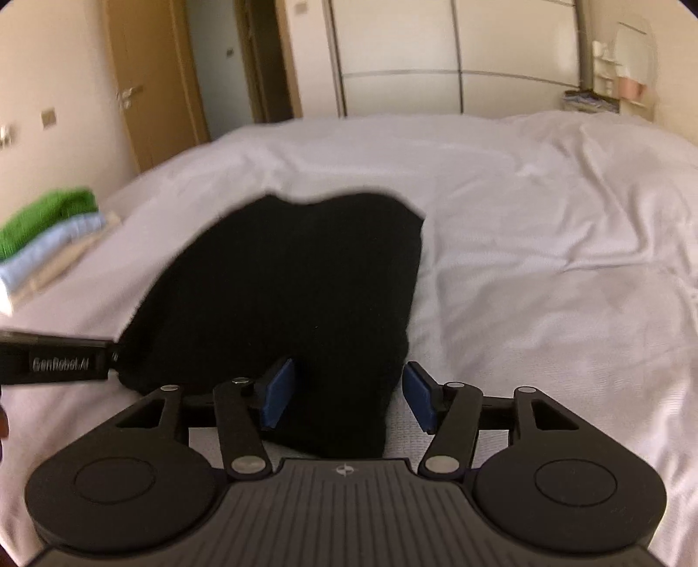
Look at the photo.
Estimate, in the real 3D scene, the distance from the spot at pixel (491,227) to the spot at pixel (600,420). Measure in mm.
271 mm

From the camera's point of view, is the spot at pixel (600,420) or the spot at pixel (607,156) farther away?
the spot at pixel (607,156)

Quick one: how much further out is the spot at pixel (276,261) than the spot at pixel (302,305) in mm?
34 mm

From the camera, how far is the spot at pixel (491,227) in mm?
348 mm

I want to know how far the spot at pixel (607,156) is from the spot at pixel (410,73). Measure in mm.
1547 mm

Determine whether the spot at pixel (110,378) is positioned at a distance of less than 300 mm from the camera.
yes

